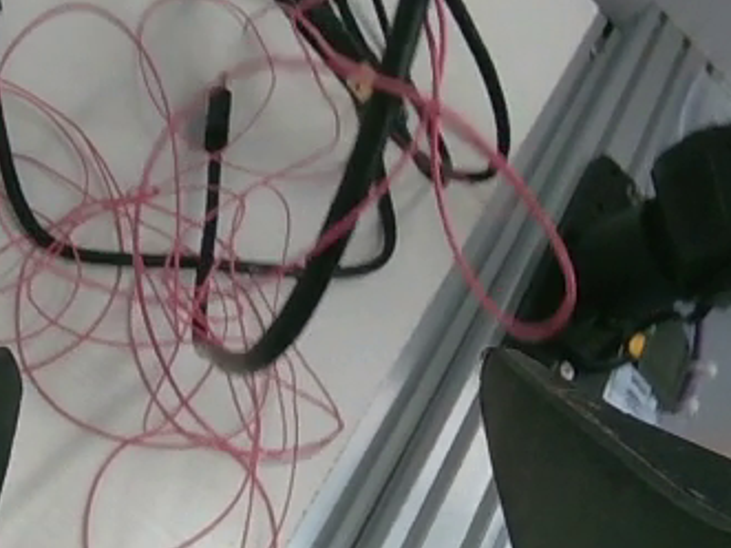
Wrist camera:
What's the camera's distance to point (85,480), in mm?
approximately 340 mm

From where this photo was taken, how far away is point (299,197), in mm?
approximately 459 mm

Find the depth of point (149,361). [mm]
approximately 375 mm

